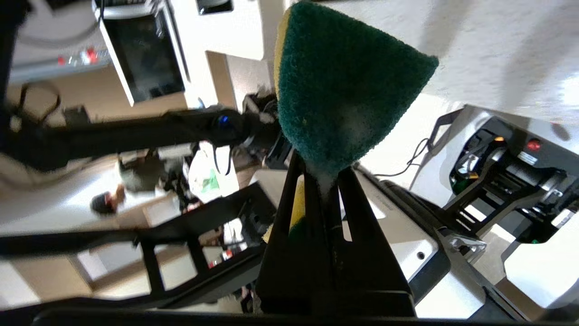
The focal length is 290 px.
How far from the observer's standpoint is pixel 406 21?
0.309m

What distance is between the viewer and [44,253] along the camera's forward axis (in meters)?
0.240

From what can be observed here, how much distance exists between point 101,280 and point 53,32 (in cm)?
307.9

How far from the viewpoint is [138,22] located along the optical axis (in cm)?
119.3

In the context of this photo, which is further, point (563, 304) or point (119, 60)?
point (119, 60)

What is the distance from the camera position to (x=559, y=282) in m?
0.836

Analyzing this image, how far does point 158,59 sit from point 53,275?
294.8 centimetres

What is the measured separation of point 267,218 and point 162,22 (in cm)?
123.5

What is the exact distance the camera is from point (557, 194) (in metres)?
0.866

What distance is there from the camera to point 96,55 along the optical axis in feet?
4.347

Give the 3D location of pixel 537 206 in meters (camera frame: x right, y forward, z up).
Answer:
(0.808, 0.941, -0.141)

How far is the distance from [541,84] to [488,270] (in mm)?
1137

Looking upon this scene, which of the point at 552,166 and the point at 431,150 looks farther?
the point at 431,150

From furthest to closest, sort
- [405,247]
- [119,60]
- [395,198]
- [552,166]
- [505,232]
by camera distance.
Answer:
[119,60] → [505,232] → [552,166] → [395,198] → [405,247]

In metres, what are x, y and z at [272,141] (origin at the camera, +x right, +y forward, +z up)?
(-0.041, 0.678, 0.052)

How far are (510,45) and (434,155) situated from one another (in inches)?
36.20

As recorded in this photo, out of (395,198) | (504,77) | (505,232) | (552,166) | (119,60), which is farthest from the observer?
(119,60)

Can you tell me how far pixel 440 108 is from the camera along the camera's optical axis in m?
1.055

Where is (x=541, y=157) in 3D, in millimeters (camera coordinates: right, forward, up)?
(685, 785, 15)

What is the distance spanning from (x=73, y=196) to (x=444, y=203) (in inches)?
130.08

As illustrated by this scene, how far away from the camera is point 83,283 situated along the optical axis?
124.00 inches

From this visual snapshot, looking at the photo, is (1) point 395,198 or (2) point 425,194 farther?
(2) point 425,194

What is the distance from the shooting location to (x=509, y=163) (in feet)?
2.894
